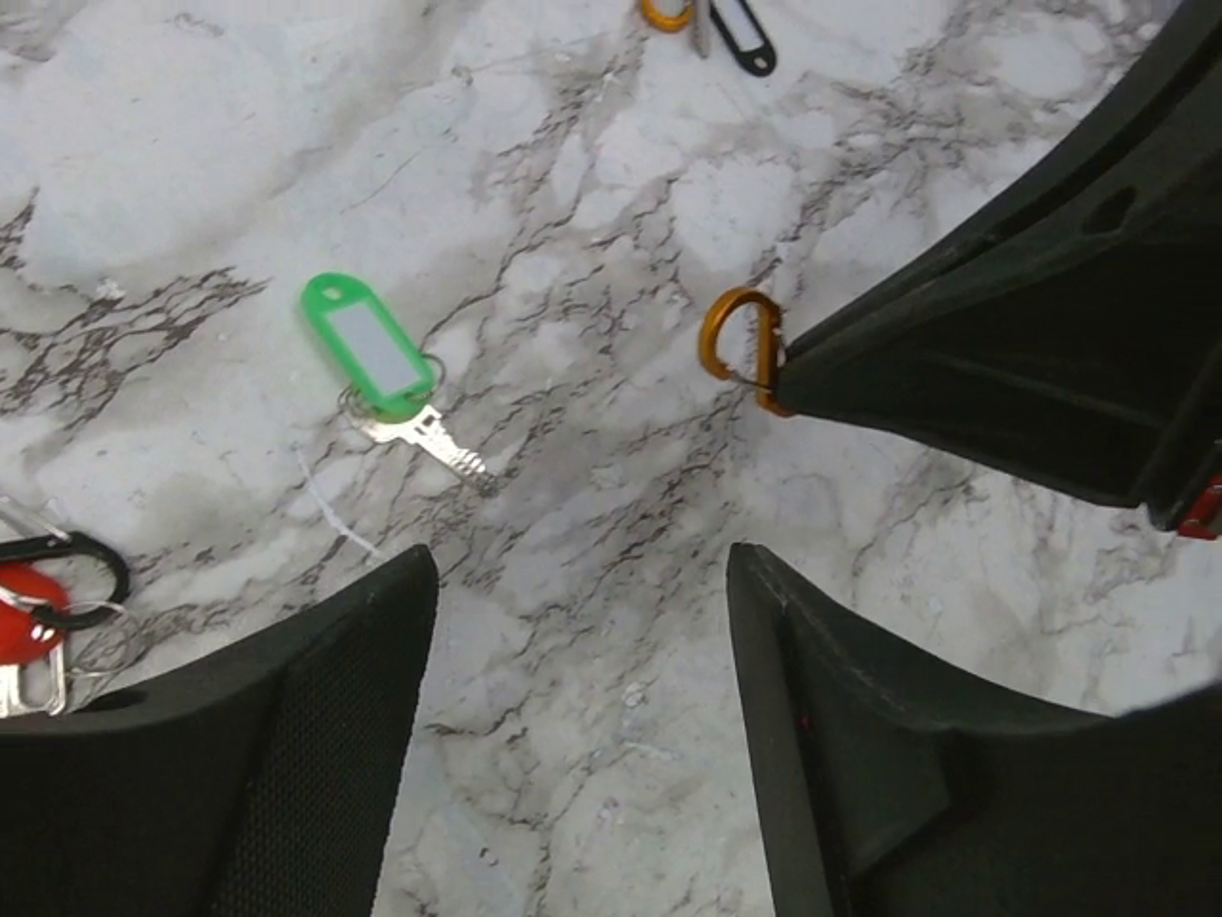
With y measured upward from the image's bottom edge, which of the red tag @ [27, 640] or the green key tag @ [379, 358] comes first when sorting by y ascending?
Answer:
The red tag
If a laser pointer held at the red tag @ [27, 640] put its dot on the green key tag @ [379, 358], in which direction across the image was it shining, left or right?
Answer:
Right
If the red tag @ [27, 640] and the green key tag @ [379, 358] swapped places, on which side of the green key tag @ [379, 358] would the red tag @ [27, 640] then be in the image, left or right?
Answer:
Right
